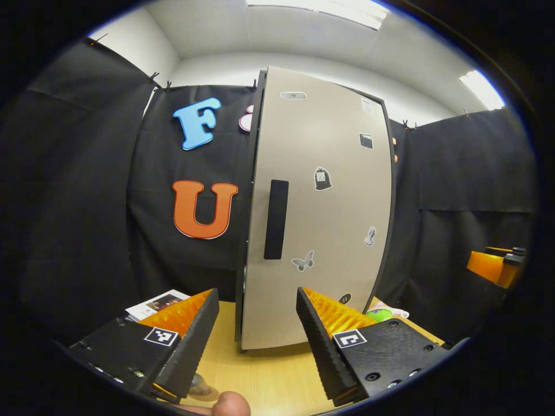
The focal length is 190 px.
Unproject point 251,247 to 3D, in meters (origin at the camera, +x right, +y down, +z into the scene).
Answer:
(-0.051, 0.086, 0.349)

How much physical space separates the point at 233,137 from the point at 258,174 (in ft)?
1.983

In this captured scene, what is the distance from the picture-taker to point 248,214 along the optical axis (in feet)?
1.148

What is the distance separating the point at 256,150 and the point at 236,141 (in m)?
0.562

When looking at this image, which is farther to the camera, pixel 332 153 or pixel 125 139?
pixel 125 139

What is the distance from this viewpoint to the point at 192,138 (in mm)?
785

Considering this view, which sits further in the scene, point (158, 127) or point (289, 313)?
point (158, 127)

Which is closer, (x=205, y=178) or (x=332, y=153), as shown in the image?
(x=332, y=153)

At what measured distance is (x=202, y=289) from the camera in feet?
2.546

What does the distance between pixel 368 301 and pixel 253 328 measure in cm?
33.2

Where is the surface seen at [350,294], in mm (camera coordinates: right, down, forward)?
(195, 258, 412)

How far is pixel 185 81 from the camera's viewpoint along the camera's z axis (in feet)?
2.457

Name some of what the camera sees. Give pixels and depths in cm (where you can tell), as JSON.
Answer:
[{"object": "wooden worktop", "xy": [266, 375]}, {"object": "round coaster", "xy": [203, 394]}, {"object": "tall beige cabinet door", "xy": [318, 214], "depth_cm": 37.7}]

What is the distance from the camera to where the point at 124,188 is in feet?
2.082

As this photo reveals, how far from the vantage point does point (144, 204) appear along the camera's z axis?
71.6cm

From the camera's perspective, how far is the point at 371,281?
1.390ft

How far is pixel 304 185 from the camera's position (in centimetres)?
36.7

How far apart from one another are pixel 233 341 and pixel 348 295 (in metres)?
0.430
